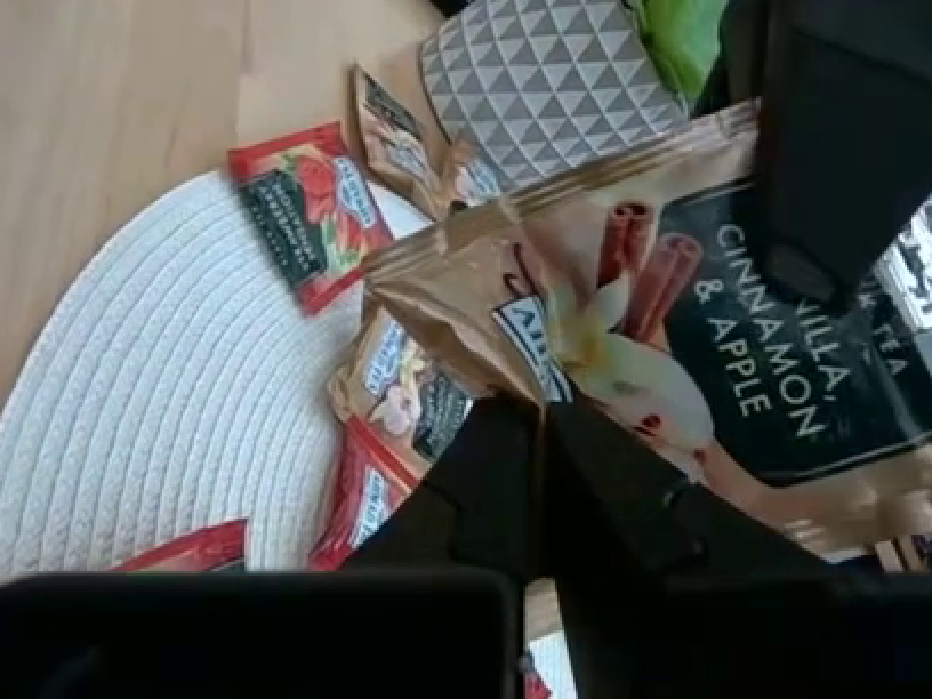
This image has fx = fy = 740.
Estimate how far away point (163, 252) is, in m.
0.225
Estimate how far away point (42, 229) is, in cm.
19.5
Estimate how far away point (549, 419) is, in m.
0.094
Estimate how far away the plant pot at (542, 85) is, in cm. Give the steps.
Actual size ≈ 12.2 cm
Edge pixels: (441, 126), (633, 28)
Size in the image = √((633 − 441)² + (126 − 28)²) = 216 px
Distance = focal length × actual size / size in the image = 740 × 12.2 / 216 = 41.8 cm
